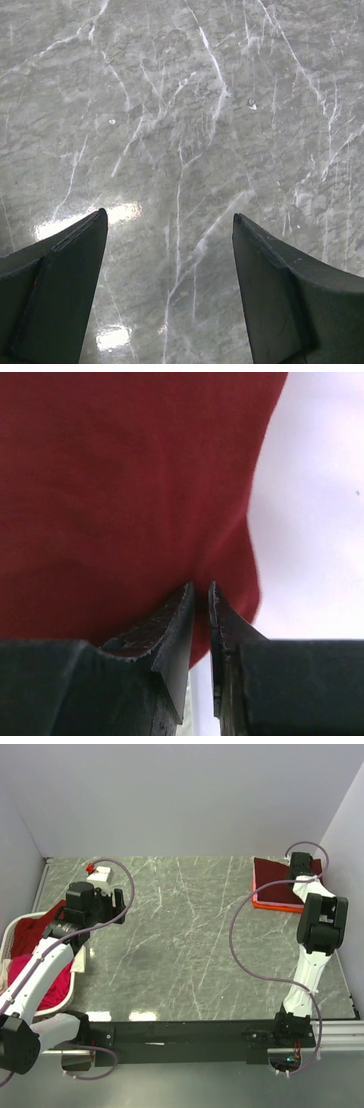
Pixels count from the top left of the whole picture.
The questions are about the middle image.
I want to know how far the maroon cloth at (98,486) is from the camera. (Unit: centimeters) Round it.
13 cm.
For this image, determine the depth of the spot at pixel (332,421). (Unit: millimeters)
148 mm.
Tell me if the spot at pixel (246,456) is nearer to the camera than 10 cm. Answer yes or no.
No.
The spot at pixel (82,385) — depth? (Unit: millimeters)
119 mm.
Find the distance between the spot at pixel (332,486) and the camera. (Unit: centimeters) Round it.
16 cm.
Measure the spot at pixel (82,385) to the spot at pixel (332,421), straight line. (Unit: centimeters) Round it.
12 cm.
